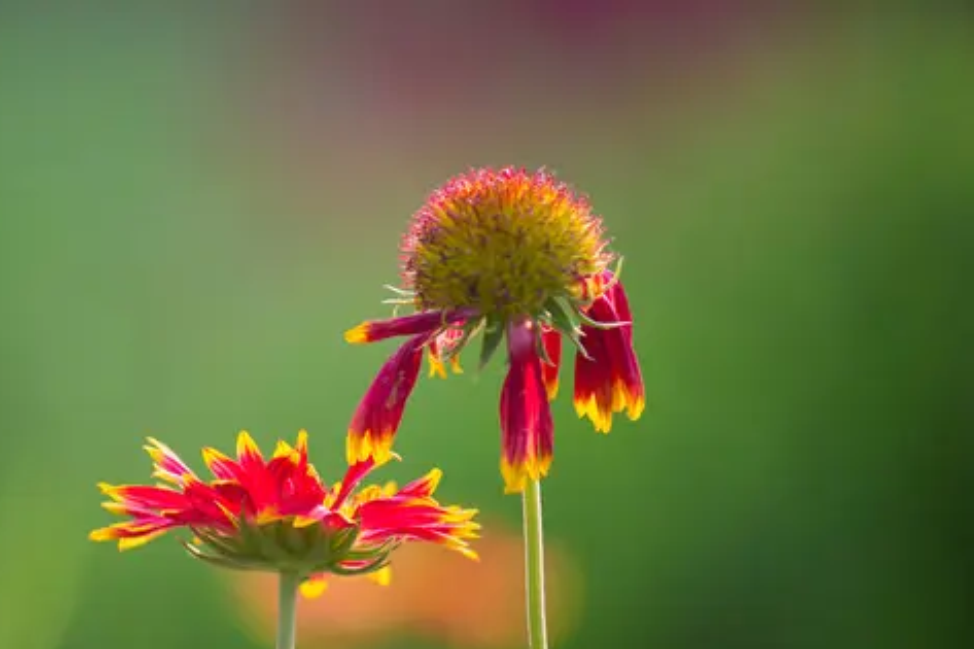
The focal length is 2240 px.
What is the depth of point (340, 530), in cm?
30.8
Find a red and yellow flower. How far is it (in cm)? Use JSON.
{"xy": [285, 516], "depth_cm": 30.4}
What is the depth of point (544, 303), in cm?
32.6
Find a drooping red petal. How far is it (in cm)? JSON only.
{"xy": [526, 411], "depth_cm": 31.2}
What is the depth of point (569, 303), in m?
0.331
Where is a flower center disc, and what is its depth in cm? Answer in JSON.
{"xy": [503, 244], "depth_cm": 33.1}
